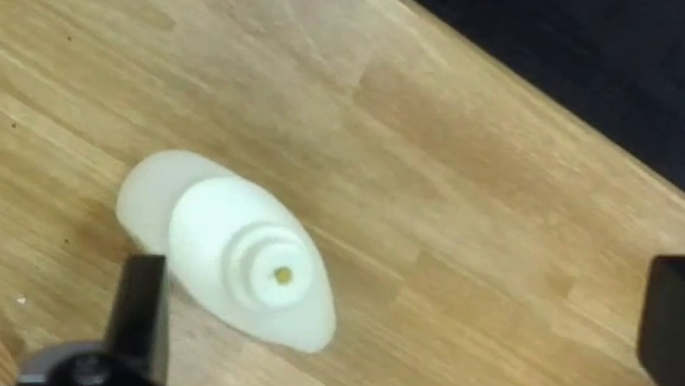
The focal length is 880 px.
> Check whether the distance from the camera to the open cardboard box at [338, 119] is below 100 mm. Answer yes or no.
No open cardboard box in view.
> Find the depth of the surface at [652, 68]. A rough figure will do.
About 1198 mm.
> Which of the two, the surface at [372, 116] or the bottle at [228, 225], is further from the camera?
The surface at [372, 116].
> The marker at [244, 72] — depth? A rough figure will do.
No marker in view.
